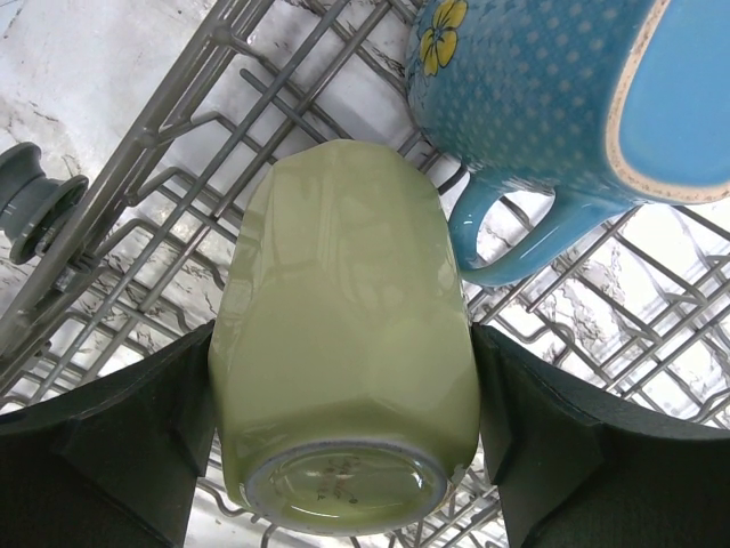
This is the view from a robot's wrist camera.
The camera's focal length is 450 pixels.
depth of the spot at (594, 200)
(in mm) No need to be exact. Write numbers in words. one hundred ten millimetres
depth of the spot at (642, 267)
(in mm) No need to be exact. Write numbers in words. two hundred fifty millimetres
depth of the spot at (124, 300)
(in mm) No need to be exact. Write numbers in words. two hundred eleven millimetres
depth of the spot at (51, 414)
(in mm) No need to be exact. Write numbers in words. seventy-four millimetres
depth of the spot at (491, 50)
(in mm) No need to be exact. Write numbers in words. one hundred eighteen millimetres
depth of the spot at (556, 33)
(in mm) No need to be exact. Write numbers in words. ninety-nine millimetres
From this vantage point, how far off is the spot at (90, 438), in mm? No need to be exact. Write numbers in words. seventy-five millimetres
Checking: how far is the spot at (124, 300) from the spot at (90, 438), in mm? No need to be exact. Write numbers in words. one hundred fifty-three millimetres
